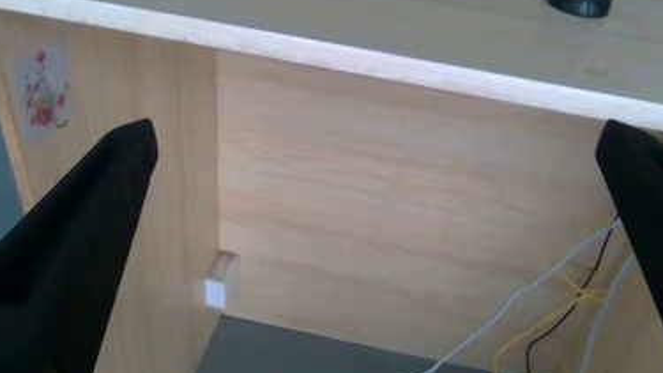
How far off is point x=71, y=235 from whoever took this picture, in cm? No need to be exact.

approx. 9 centimeters

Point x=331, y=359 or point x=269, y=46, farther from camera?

point x=331, y=359

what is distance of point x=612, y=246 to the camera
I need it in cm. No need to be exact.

approx. 93 centimeters

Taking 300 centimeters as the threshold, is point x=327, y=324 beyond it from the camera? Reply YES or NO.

NO

